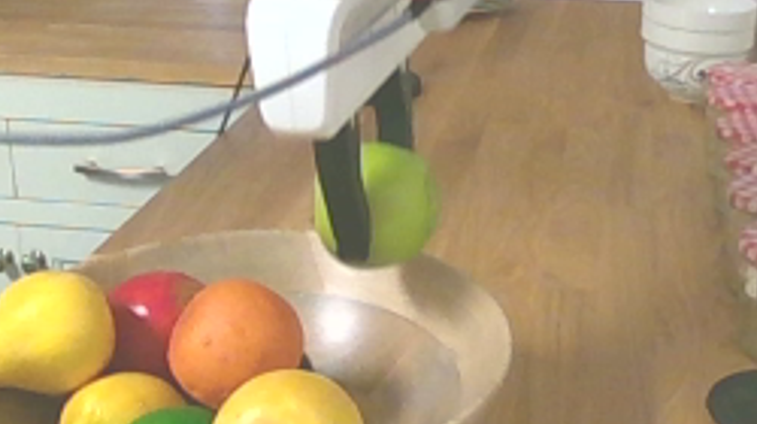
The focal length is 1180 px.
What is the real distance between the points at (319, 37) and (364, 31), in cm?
6.8
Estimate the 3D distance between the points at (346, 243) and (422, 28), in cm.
14.9
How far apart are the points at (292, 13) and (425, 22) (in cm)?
17.4
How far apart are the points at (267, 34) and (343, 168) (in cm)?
10.3
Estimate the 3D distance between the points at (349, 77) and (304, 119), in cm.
4.4
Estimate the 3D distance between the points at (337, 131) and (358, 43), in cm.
5.0
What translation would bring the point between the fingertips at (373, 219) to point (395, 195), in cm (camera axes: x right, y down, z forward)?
1.0, -1.4, 2.8
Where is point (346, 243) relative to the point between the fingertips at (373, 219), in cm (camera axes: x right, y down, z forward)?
-1.1, 1.2, -3.8
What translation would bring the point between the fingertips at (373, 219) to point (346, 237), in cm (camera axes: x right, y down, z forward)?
-1.0, 0.8, -4.1
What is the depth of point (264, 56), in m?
0.598
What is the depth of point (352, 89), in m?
0.642
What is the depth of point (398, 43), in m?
0.710
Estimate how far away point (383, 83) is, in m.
0.736
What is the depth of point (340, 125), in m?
0.649
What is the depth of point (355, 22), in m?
0.649
